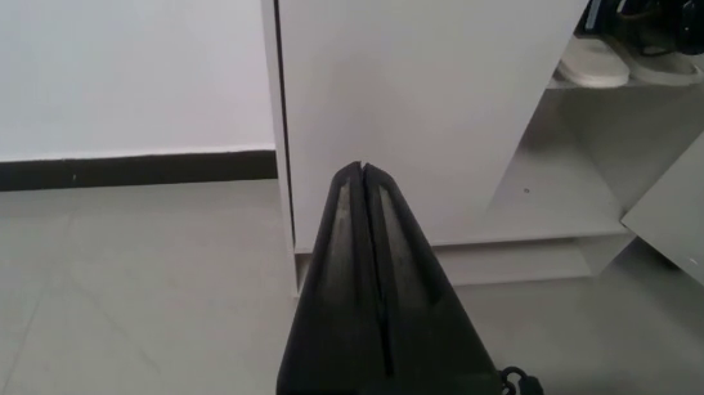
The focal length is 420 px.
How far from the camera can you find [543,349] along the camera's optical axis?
0.561 meters

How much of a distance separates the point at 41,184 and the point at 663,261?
3.165 feet

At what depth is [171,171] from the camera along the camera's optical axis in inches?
25.20

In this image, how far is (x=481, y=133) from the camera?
36.7cm

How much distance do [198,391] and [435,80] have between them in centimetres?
43.6

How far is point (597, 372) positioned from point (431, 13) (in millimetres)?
511

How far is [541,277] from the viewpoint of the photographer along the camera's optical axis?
0.616 meters

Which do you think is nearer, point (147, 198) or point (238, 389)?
point (238, 389)

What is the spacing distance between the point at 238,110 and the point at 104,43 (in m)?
0.183

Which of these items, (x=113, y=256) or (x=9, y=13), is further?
(x=113, y=256)

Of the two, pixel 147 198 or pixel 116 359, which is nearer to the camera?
pixel 116 359

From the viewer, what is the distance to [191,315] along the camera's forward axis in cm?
54.0

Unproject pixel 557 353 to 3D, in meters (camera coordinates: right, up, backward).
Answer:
(0.268, -0.204, -0.560)

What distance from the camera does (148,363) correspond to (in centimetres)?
49.9

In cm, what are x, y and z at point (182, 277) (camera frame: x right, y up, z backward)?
(-23.9, -11.1, -57.0)

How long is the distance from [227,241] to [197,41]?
0.277 m

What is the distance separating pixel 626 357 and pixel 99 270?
722 millimetres

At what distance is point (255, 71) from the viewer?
546mm

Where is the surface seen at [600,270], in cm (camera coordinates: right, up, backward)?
(35.1, -10.4, -61.1)

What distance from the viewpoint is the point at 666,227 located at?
1.608ft

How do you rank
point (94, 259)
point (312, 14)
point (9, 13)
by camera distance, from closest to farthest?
1. point (312, 14)
2. point (9, 13)
3. point (94, 259)

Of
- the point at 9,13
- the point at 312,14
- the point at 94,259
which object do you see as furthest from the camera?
the point at 94,259

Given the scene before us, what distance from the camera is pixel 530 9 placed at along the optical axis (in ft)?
0.940
